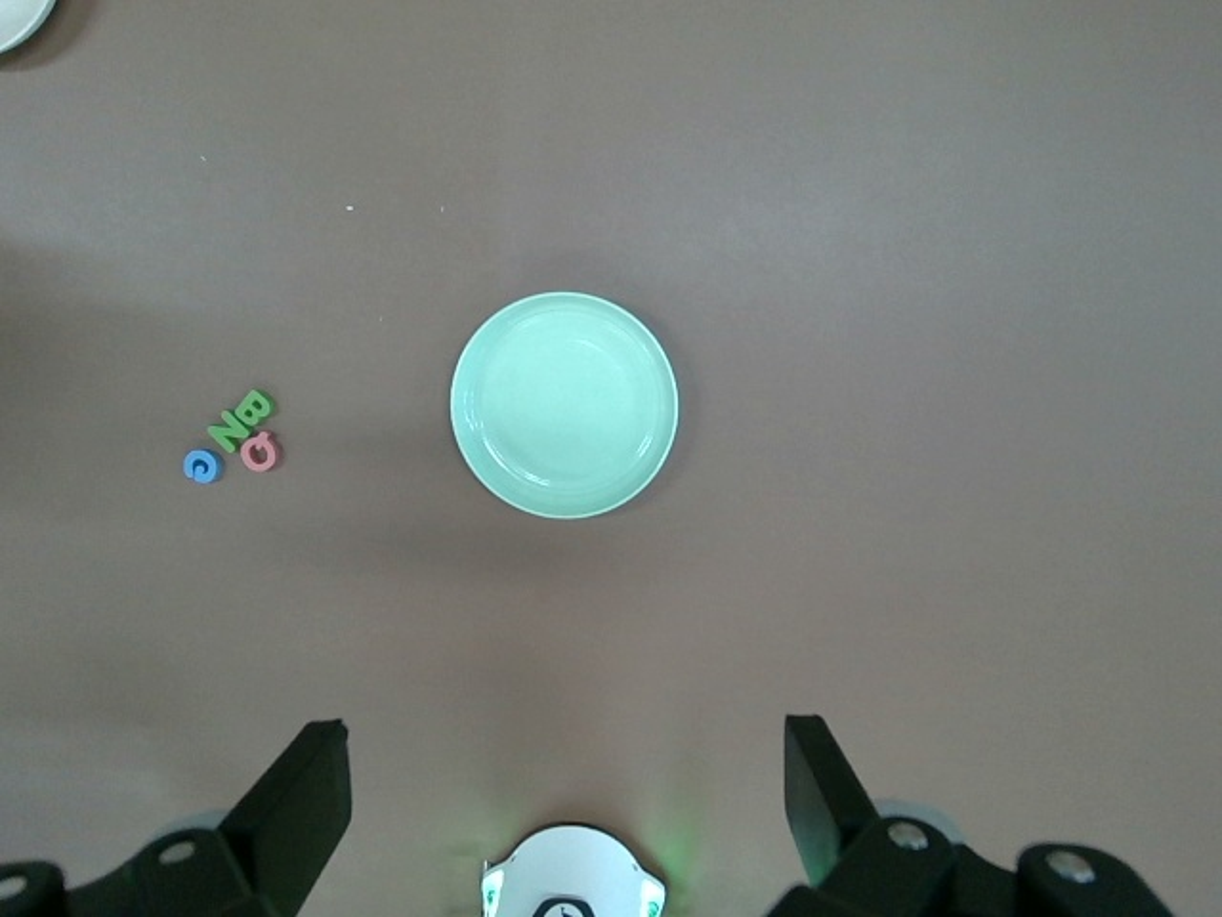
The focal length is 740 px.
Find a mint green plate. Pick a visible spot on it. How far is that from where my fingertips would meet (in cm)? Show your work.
Where the fingertips would meet: pixel (566, 730), depth: about 16.4 cm
Mint green plate: pixel (566, 392), depth: about 66.2 cm
Ahead = object depth - fingertip depth = 66.2 - 16.4 = 49.8 cm
Right of the fingertips: about -3.3 cm
Down from the fingertips: about -12.1 cm
Straight-line distance = sqrt(ahead^2 + right^2 + down^2) = sqrt(49.8^2 + (-3.3)^2 + (-12.1)^2) = 51.4 cm
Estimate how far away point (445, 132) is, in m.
0.626
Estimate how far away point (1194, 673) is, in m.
0.692
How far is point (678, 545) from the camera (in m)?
0.688
